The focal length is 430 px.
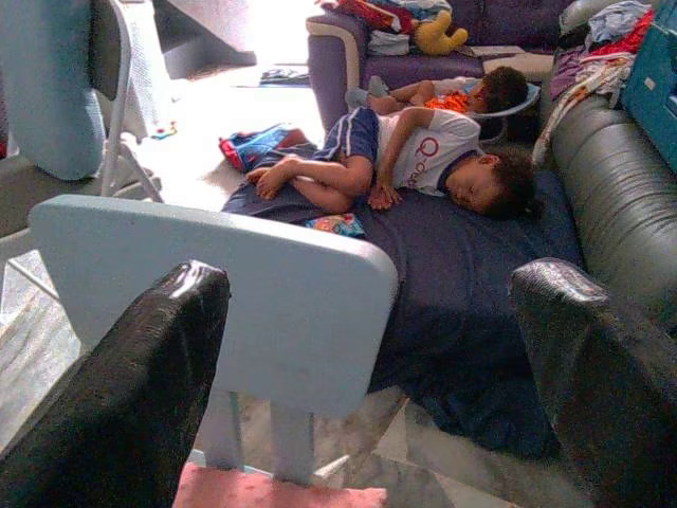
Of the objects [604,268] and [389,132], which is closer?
[604,268]

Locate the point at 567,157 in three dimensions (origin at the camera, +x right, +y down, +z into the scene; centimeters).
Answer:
(54.9, -22.4, 102.3)

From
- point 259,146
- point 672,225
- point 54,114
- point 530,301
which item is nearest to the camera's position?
point 530,301

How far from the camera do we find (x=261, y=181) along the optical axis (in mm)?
1114

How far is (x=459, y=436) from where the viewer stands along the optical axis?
33.90 inches

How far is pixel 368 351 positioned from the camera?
0.357m

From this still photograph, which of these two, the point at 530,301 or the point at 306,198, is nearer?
the point at 530,301

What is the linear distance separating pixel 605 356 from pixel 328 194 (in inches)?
38.76

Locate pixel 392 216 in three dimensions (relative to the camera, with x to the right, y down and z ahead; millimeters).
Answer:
(129, -81, 1025)

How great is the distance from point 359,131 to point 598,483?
41.17 inches

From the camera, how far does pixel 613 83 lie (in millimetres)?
1006

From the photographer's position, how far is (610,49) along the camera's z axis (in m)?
1.124

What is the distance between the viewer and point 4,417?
0.912 m

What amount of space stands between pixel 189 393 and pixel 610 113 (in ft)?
3.718

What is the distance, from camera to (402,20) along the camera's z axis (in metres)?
1.626

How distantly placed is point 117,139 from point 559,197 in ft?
3.193

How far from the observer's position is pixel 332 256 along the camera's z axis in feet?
1.071

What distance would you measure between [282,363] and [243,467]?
19.1cm

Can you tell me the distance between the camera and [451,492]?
0.792 m

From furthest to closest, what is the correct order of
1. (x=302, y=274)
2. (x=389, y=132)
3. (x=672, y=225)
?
(x=389, y=132) > (x=672, y=225) > (x=302, y=274)

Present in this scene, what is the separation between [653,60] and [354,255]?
34.72 inches

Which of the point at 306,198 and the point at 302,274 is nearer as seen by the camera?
the point at 302,274

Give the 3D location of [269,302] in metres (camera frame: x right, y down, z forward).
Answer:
(-0.060, 0.044, 0.364)
